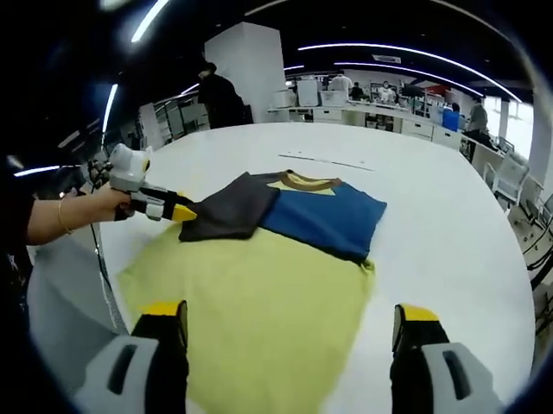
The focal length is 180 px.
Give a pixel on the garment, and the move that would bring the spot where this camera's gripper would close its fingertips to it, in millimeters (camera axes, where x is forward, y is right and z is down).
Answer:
(293, 216), offset (165, 0, -61)

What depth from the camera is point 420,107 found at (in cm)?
345.9

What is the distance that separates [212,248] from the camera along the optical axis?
26.0 centimetres

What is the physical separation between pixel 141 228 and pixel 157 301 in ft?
0.781

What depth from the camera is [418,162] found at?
46.0 cm

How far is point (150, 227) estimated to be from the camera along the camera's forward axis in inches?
12.85

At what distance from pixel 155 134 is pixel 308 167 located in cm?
651.9

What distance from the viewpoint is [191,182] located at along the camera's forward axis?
0.485 metres

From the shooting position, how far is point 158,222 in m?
0.337

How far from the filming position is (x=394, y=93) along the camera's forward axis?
3.876m

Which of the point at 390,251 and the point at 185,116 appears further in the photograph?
the point at 185,116

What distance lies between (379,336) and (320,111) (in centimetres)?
244.2

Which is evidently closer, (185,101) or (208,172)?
(208,172)

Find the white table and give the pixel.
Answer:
(449, 224)

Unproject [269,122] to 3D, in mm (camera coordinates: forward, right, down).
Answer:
(2726, -285, -1638)

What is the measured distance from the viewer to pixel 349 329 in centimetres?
15.1

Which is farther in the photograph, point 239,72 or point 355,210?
point 239,72

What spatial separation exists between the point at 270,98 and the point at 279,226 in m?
3.152

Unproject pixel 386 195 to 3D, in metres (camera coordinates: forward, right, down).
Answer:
(0.328, 0.203, -0.050)
